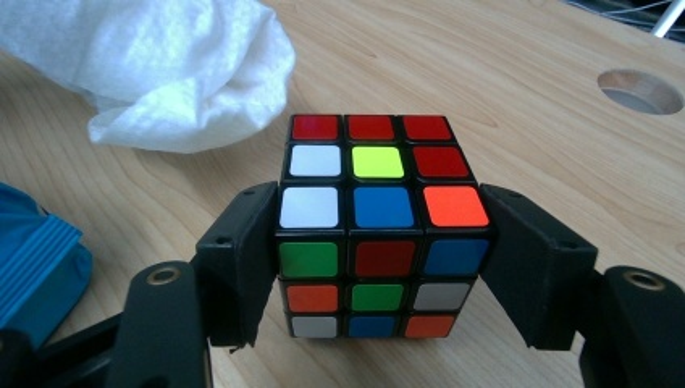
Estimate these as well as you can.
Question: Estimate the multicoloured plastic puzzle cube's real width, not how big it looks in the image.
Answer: 0.047 m

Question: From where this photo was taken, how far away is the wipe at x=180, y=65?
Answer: 0.118 m

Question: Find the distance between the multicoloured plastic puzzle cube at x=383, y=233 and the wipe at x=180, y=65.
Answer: 0.092 m

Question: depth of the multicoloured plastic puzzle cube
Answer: 0.076 m

